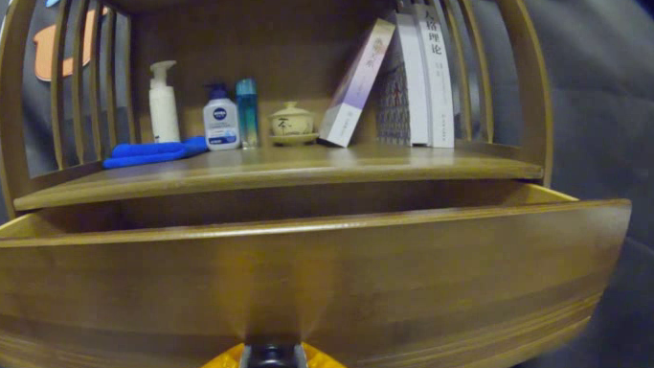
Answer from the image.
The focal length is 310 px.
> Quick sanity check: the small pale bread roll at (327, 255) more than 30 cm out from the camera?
not found
> Locate the drawer with one point.
(275, 288)
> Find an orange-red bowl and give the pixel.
not visible
